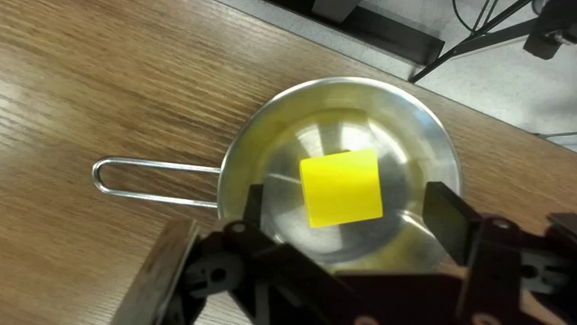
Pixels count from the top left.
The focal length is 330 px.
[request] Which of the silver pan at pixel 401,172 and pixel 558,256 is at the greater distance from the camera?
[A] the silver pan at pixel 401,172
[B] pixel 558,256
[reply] A
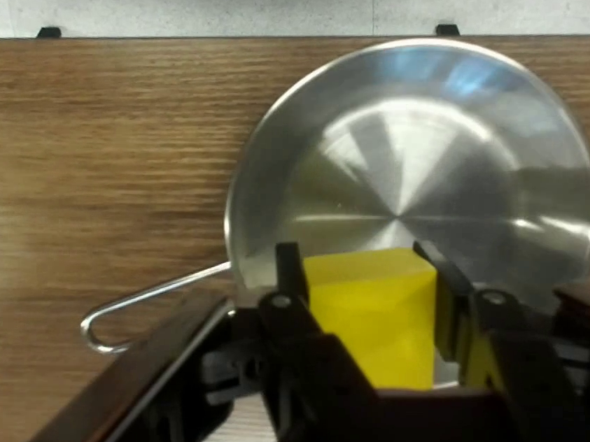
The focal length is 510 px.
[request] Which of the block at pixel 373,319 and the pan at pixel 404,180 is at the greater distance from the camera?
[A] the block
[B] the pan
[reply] B
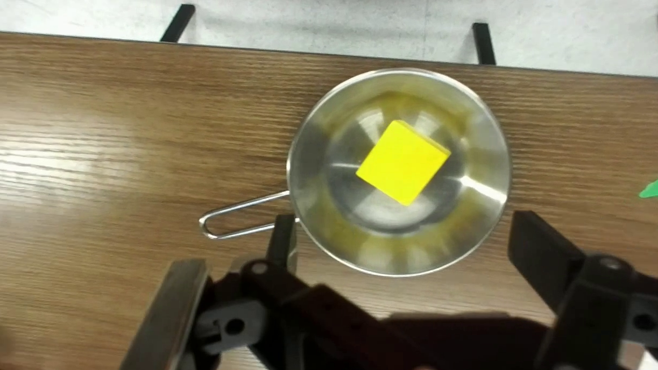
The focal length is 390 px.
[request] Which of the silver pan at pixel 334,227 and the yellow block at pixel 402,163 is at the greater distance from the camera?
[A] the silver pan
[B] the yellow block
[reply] A
